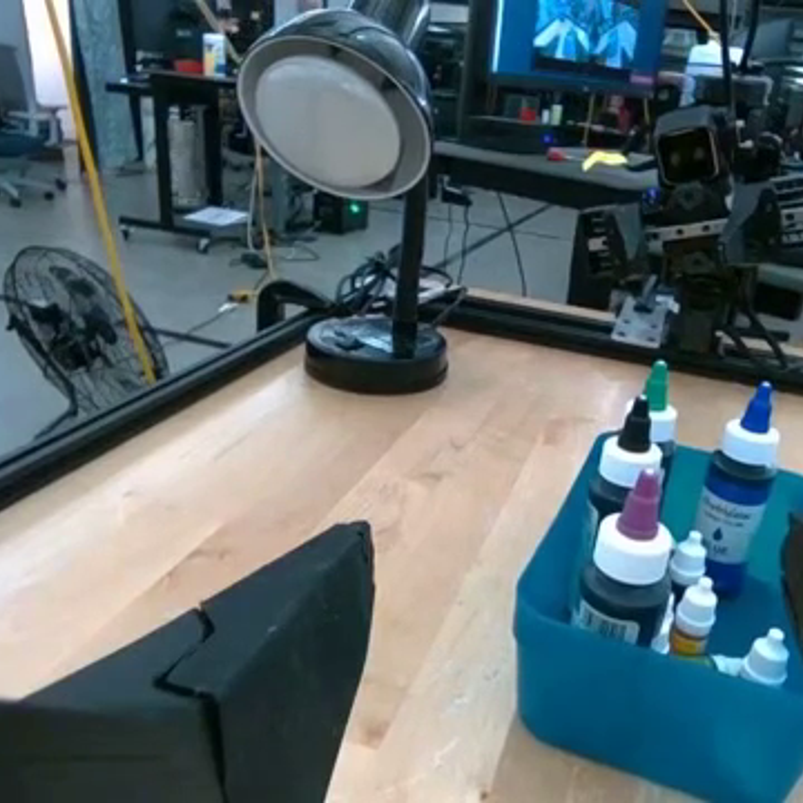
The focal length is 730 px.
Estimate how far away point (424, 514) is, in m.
0.46
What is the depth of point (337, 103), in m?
0.50
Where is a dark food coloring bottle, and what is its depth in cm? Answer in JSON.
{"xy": [621, 610], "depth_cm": 28.3}
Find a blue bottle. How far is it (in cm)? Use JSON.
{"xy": [739, 478], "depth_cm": 36.4}
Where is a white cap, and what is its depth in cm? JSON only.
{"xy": [630, 558], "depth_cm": 28.0}
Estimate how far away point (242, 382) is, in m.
0.61
